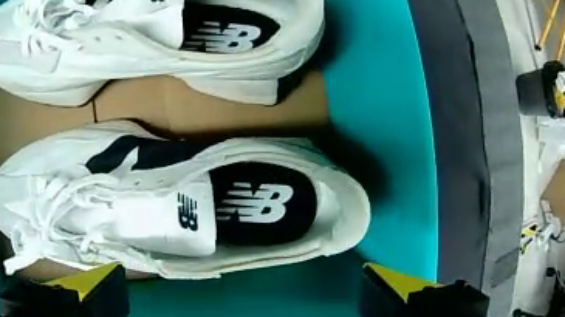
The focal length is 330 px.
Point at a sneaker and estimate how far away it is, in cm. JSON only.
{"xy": [102, 194], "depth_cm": 17.8}
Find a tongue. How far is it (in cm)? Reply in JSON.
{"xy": [150, 8], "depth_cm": 17.1}
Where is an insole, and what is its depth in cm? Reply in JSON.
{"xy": [263, 201], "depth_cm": 23.4}
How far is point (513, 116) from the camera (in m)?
0.337
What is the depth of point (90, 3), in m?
0.180
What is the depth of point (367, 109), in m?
0.213
